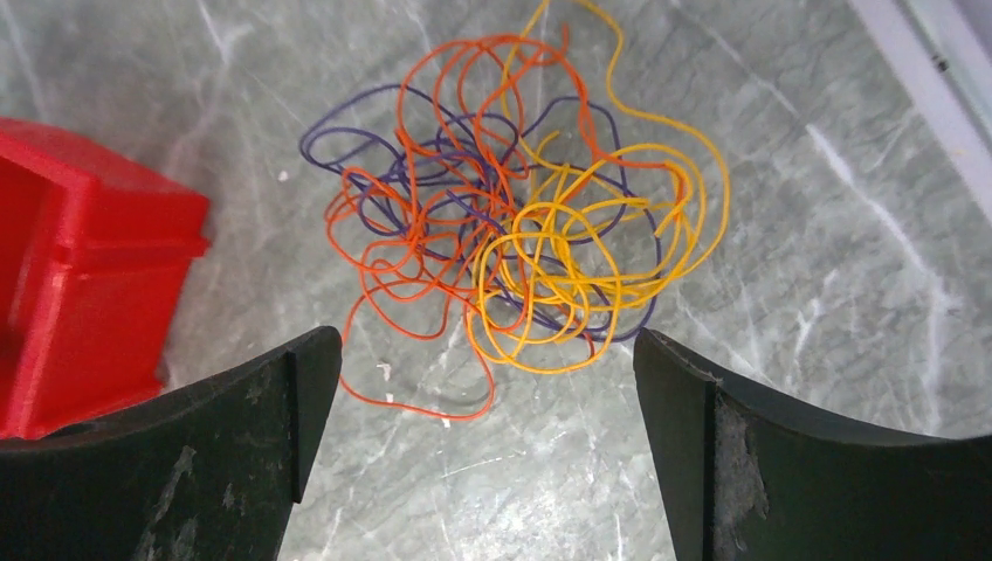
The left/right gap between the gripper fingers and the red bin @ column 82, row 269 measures 16.9 cm left.
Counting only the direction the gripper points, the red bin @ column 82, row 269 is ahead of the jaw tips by 5.4 cm.
